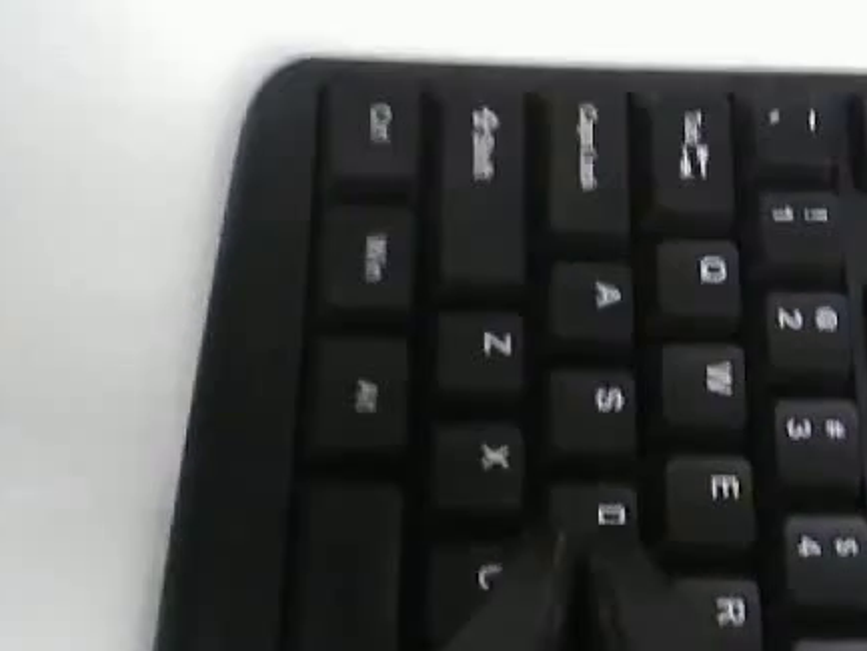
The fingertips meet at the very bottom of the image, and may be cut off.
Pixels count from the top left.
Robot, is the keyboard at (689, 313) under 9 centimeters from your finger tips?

yes

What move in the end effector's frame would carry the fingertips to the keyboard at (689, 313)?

2.1 centimeters right, 2.3 centimeters up, 6.3 centimeters forward

